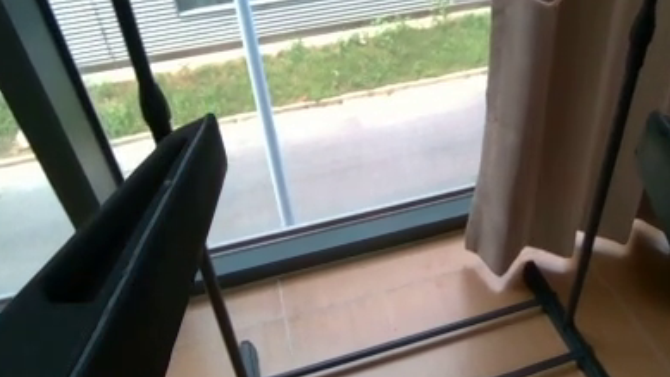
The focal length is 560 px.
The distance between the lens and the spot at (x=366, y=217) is 60.2 in.
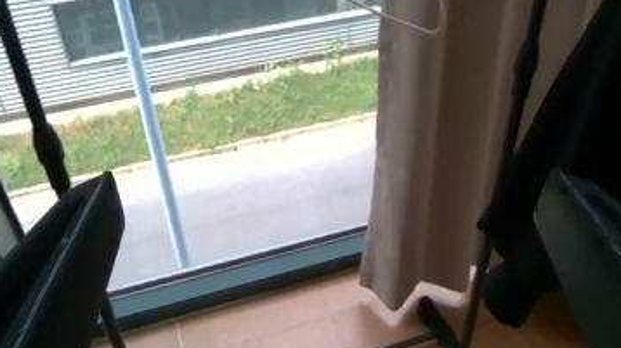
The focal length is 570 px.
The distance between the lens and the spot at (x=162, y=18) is 43.1 in.
